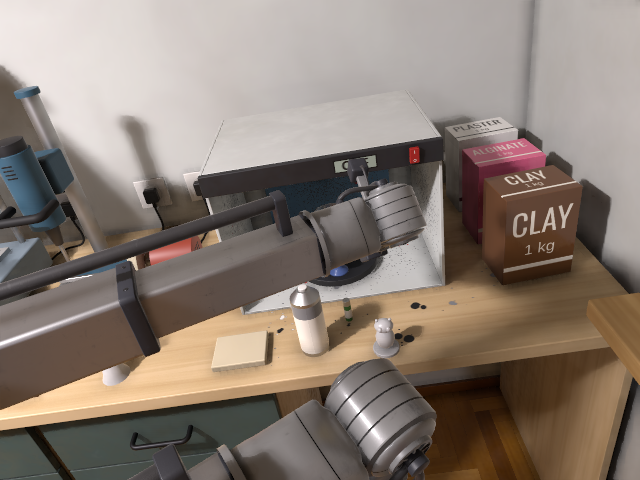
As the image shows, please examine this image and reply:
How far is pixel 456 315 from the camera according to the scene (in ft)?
2.98

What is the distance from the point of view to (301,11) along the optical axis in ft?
3.67

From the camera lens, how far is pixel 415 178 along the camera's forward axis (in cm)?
111.8

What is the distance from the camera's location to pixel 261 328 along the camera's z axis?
3.164ft

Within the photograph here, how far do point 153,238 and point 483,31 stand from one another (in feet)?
3.33

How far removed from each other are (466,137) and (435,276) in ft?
1.14

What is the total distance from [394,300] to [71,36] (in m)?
0.95

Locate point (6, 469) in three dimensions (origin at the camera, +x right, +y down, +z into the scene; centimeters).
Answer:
(-63.7, 46.7, 99.0)

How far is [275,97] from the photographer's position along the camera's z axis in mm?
1221

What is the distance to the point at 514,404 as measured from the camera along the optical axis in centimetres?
163.4

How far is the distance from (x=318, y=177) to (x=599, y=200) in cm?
58.3

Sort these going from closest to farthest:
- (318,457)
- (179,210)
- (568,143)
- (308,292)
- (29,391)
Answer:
(318,457) → (29,391) → (308,292) → (568,143) → (179,210)

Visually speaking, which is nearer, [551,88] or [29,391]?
[29,391]

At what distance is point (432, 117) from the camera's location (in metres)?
1.26

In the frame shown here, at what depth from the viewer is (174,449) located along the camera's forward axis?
255 millimetres

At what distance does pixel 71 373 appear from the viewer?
455mm

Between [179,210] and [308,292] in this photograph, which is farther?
[179,210]

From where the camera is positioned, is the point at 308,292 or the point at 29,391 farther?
the point at 308,292

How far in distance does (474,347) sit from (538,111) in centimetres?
67.4

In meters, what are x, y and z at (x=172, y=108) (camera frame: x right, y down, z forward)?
(-0.371, -0.331, 1.227)

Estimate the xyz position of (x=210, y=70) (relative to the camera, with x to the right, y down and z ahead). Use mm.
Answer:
(-266, -411, 1182)

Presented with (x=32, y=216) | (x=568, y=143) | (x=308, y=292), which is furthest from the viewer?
(x=568, y=143)

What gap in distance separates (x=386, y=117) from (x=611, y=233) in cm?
49.6
